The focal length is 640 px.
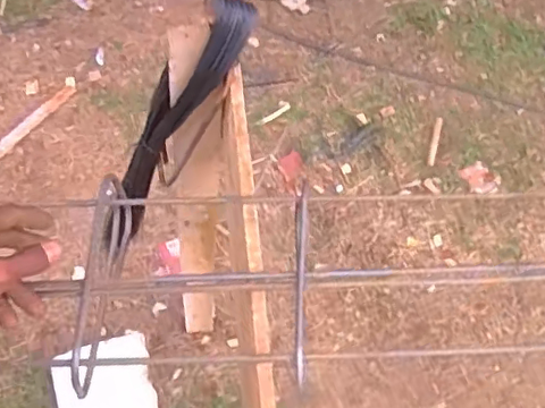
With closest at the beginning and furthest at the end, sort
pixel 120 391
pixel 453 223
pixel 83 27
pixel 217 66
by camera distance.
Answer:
1. pixel 217 66
2. pixel 120 391
3. pixel 453 223
4. pixel 83 27

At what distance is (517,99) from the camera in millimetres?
1739

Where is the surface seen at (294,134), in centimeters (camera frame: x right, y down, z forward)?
(5.8, -18.2, 167.1)

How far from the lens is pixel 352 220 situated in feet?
5.146

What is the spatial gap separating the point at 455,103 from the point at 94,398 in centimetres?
116.5

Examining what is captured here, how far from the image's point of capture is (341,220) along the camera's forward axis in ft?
5.138

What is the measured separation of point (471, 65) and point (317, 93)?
46.2 cm

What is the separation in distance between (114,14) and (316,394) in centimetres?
118.7

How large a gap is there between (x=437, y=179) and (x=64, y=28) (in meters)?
1.099

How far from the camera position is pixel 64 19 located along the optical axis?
5.920ft

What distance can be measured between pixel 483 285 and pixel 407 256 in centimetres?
18.5

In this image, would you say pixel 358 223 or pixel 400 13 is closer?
pixel 358 223

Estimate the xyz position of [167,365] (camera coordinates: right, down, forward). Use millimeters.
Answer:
(-220, 339, 1349)

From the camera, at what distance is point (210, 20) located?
1.951ft

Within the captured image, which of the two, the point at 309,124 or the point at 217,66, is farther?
the point at 309,124

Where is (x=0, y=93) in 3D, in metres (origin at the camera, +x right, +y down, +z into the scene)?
(-0.708, -0.289, 1.679)

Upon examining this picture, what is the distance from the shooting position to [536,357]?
1411mm

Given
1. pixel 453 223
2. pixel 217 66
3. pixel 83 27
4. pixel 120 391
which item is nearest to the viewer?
pixel 217 66

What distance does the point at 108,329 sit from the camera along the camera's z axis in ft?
4.520

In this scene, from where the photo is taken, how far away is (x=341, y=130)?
1671 mm

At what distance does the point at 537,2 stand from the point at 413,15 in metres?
0.403

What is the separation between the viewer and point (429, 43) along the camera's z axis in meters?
1.835

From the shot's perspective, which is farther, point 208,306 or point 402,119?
point 402,119
